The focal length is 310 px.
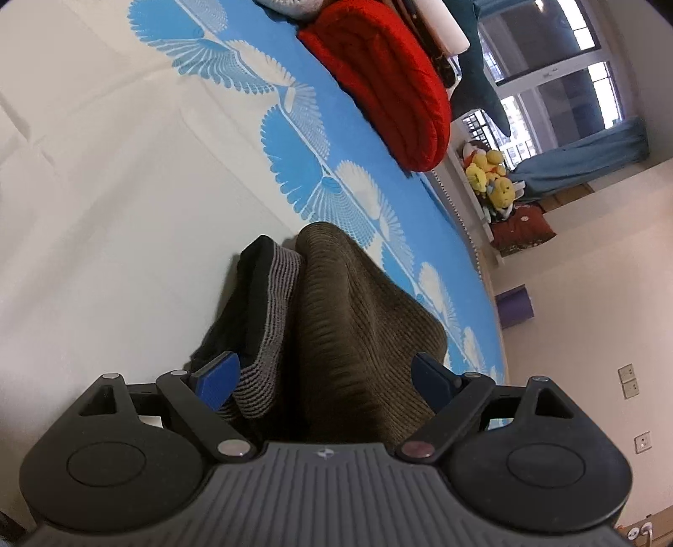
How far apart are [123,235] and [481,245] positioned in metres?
1.812

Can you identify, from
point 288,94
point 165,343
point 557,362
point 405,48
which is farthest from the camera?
point 557,362

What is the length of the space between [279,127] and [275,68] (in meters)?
0.179

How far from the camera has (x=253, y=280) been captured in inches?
8.60

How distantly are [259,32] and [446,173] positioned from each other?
113.5 cm

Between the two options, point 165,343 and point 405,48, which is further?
point 405,48

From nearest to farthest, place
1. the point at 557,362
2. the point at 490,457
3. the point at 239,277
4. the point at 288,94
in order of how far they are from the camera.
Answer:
1. the point at 490,457
2. the point at 239,277
3. the point at 288,94
4. the point at 557,362

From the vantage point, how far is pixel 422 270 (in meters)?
0.715

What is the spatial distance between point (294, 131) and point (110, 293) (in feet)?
1.235

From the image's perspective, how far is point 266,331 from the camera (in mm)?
189

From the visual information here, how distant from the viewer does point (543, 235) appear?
1452 mm

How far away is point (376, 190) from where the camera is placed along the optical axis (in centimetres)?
65.6

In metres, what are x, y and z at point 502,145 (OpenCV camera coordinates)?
(1.304, -1.023, 1.925)

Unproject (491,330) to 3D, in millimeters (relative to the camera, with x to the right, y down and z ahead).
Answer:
(713, 209, 1225)

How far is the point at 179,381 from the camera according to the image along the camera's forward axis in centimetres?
8.8

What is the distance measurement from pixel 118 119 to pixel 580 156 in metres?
2.556

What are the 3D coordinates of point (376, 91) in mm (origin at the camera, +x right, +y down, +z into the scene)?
(132, -529, 746)

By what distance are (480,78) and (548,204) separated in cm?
147.5

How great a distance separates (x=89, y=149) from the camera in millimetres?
172

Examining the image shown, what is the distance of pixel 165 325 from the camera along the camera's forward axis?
0.198 metres

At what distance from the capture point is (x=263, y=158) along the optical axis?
359 mm

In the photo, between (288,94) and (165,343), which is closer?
(165,343)
